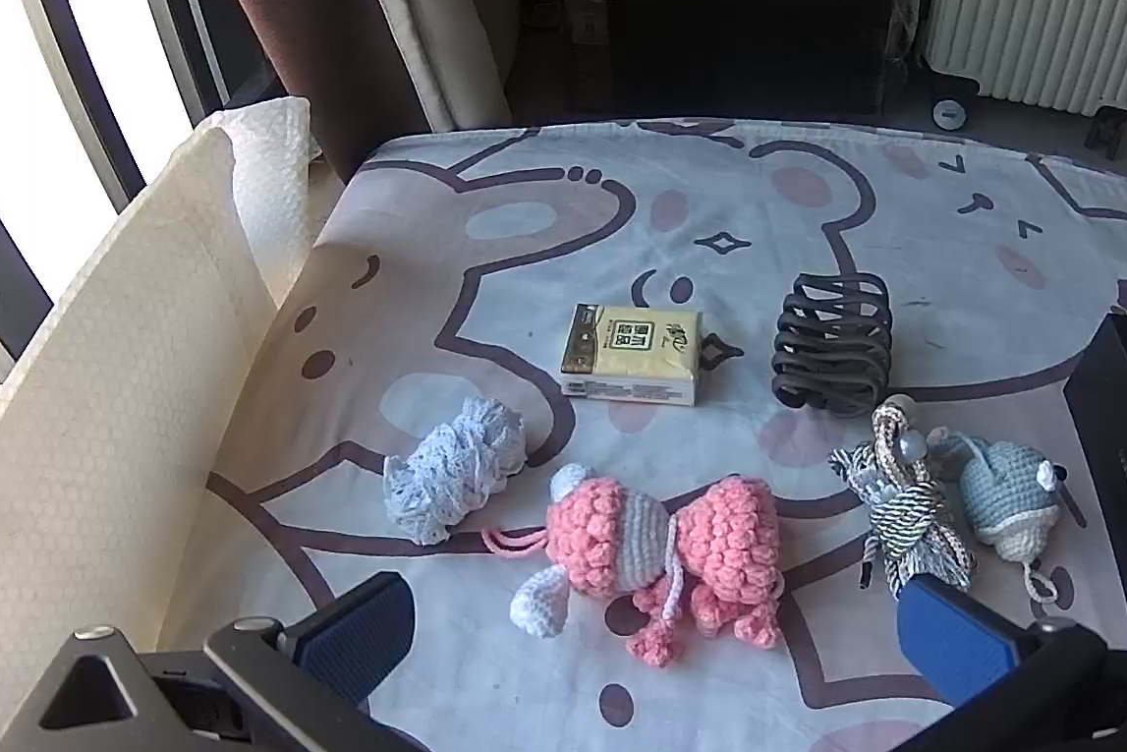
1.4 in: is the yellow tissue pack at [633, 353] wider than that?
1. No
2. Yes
2
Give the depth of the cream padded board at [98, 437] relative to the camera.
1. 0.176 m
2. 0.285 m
2
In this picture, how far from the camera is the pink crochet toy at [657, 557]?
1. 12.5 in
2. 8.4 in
1
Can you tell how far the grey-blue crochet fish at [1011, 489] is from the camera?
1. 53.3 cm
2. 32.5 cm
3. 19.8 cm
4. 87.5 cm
2
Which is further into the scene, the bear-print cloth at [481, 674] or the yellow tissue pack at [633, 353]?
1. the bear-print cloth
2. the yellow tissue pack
2
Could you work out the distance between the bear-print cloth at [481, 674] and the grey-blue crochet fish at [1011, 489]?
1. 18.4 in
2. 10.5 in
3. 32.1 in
2
